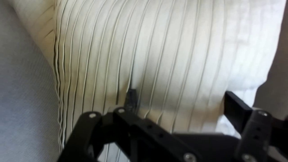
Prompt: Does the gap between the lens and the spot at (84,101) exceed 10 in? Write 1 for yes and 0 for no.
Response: 0

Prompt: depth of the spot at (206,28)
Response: Approximately 14.7 cm

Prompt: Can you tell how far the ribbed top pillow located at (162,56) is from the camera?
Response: Approximately 15.2 cm

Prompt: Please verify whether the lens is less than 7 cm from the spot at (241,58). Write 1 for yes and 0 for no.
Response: 0

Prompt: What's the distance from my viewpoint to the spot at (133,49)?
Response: Approximately 15.7 cm

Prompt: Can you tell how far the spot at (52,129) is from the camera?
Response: Approximately 33.3 cm

